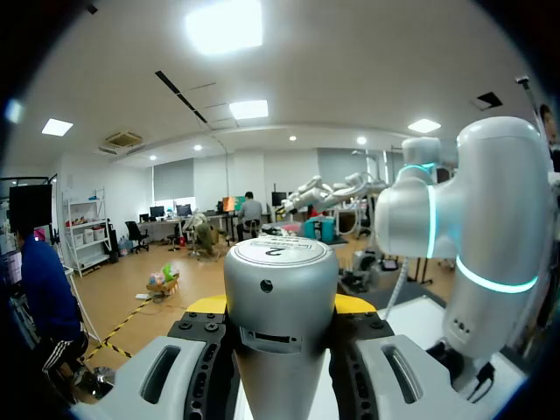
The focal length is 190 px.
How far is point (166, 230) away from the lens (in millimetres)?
4490

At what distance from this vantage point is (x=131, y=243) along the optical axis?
3.675 metres

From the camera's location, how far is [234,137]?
377.4cm

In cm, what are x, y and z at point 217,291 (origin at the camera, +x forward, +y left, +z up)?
(211.6, 85.4, -95.7)

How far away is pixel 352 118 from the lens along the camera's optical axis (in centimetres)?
320.8

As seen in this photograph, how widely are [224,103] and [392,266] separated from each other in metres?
3.170

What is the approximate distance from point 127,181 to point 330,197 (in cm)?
522.0

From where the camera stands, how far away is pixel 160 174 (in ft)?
14.706

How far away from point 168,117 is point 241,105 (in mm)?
1287

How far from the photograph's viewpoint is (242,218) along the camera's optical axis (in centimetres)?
385.8

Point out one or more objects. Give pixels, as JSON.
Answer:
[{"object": "probe", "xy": [280, 262]}]

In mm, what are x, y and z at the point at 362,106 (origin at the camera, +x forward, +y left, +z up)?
(2615, -1364, 1931)

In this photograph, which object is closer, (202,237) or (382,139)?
(202,237)

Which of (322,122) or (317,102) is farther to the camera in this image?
(322,122)

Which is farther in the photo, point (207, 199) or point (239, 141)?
point (207, 199)

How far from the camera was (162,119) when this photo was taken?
2.311 metres

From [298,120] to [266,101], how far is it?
1.036 meters

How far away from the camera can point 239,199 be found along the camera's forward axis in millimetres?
4457
